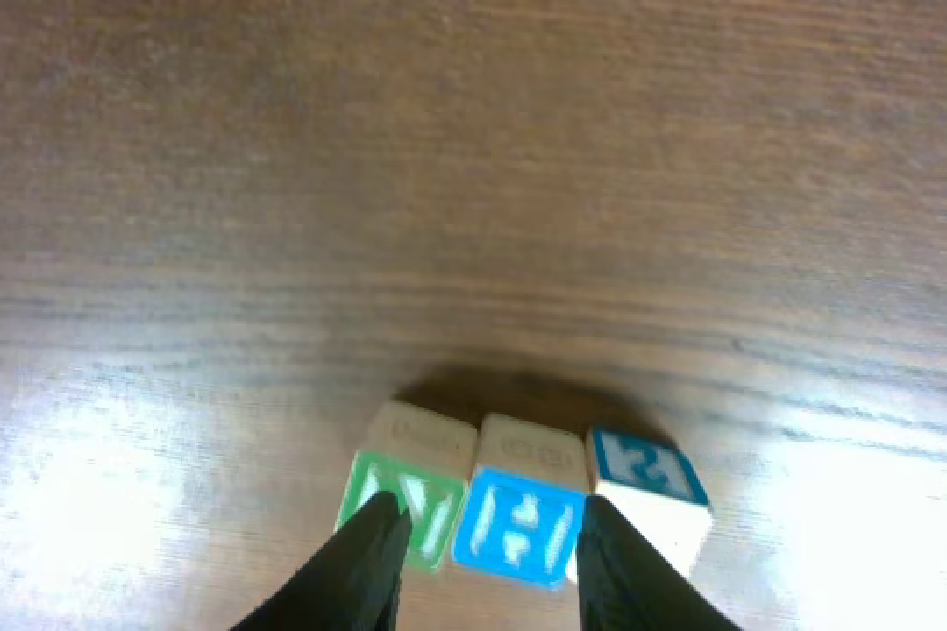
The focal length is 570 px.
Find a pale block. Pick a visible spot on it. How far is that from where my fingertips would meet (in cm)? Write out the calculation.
Where the fingertips would meet: pixel (484, 522), depth ≈ 9.5 cm
Pale block: pixel (640, 472), depth ≈ 15.0 cm
Forward = object depth − fingertip depth = 15.0 − 9.5 = 5.5 cm
Right of the fingertips ≈ 4.1 cm
Down from the fingertips ≈ 0.7 cm
Distance = √(forward² + right² + down²) = √(5.5² + 4.1² + 0.7²) = 6.9 cm
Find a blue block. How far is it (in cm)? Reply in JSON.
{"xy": [523, 516], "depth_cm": 14.3}
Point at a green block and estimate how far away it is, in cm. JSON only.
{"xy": [430, 491], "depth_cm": 14.3}
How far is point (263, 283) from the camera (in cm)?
16.4
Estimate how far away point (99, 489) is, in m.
0.189
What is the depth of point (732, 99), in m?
0.141
